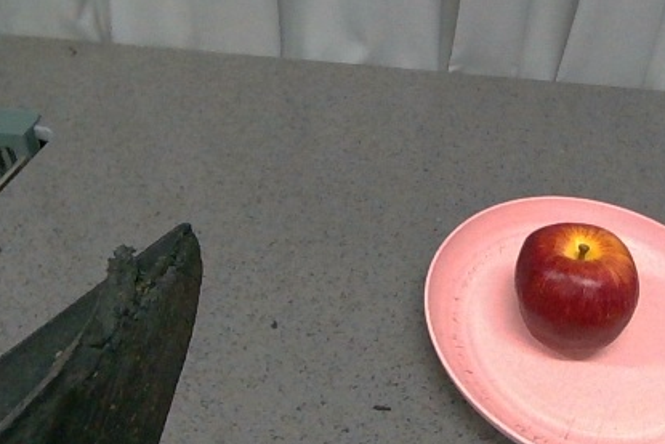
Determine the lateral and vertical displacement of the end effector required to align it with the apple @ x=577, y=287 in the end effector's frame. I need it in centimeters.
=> The in-plane displacement from the gripper axis to the apple @ x=577, y=287 amounts to 9.5 centimeters to the right and 20.6 centimeters down.
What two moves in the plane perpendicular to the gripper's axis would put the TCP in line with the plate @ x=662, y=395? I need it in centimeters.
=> It's 15.3 centimeters to the right and 27.7 centimeters down in the gripper's frame.
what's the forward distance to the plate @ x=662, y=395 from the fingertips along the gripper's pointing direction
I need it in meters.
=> 0.184 meters or so.
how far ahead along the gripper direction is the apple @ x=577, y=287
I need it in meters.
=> Roughly 0.206 meters ahead of the tips.
